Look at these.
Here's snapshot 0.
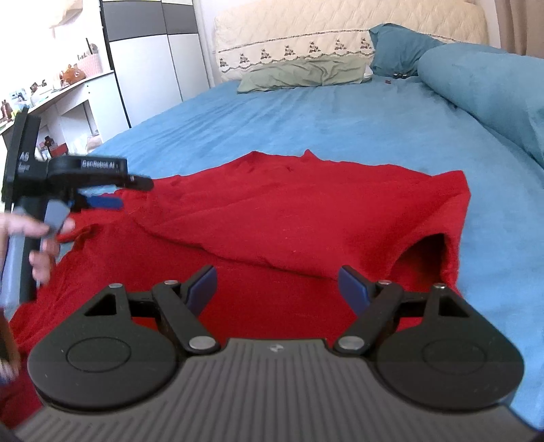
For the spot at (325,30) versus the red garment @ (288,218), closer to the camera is the red garment @ (288,218).
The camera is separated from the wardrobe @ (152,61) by 114.2 cm.
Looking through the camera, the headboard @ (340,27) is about 114.9 cm away.
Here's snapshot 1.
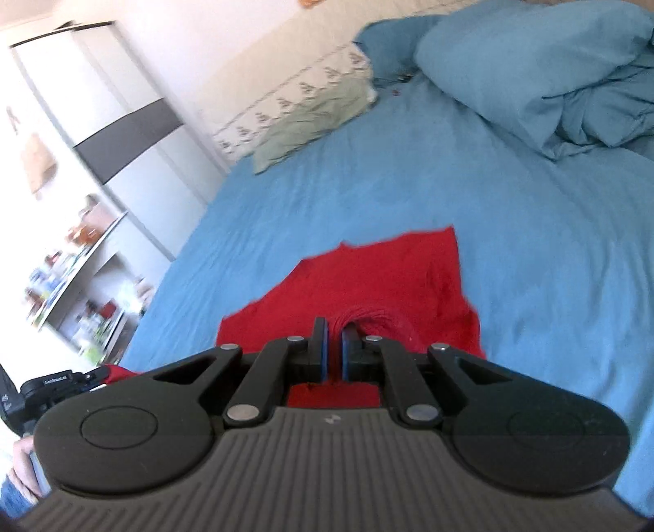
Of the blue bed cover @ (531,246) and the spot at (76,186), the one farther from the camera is the spot at (76,186).
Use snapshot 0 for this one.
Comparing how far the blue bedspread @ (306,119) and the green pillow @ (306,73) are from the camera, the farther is the green pillow.
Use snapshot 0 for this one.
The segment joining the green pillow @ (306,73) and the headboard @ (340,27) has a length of 50.9 cm.
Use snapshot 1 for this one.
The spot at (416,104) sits 89.7 cm from the camera.
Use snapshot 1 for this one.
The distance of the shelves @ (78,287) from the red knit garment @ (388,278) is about 154.5 cm.
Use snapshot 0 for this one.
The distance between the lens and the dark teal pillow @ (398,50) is 99.9 cm.
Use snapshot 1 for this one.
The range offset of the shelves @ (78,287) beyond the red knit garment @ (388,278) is 69.4 cm.
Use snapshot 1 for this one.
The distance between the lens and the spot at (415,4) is 109.0 cm.
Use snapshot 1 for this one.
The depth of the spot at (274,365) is 7.9 cm.
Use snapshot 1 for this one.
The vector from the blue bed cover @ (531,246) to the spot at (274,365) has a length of 37.6 cm.
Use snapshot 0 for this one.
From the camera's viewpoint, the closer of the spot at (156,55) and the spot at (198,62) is the spot at (156,55).
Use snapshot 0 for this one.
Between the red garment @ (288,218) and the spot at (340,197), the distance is 5.9 cm.
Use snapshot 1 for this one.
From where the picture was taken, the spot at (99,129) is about 111.2 cm away.
